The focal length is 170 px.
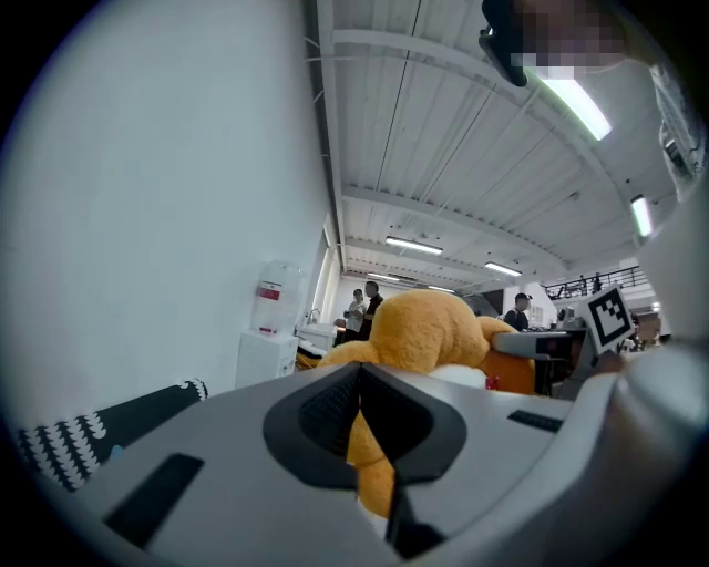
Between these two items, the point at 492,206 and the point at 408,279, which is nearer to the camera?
the point at 492,206

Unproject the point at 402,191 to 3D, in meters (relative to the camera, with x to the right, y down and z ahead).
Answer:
(0.653, -1.306, 2.175)

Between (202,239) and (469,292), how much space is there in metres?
6.219

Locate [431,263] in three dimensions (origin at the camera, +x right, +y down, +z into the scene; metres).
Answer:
(1.939, -0.507, 4.131)

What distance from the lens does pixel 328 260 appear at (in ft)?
13.064

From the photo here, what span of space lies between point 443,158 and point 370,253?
119.28 inches

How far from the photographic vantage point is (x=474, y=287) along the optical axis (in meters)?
4.886

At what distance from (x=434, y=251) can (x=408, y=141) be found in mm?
2166

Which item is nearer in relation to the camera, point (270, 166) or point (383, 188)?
point (270, 166)

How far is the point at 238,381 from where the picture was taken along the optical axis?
81.2 centimetres

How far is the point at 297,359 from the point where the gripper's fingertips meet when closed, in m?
1.536

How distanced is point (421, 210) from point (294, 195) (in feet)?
5.965

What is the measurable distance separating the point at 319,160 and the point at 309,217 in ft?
2.173

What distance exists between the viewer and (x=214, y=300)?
63.0 cm

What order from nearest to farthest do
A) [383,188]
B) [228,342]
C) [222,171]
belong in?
[222,171], [228,342], [383,188]

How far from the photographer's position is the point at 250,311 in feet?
3.135

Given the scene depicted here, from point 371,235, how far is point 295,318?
306.2 cm

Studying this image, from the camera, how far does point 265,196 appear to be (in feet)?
2.862

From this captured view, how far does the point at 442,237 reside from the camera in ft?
10.391

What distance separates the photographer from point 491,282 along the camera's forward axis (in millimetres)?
4577

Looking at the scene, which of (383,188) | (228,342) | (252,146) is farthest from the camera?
(383,188)

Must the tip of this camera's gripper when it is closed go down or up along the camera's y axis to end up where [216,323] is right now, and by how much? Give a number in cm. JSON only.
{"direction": "down", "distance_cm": 14.6}

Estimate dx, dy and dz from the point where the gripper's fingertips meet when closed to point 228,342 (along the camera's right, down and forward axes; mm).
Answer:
(-704, 275, 645)

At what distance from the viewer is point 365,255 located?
457.9cm

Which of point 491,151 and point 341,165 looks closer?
point 491,151

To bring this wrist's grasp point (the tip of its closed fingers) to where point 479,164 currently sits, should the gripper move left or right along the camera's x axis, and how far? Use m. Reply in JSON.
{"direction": "right", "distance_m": 1.361}

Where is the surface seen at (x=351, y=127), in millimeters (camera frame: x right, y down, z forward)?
(-51, -1576, 1348)
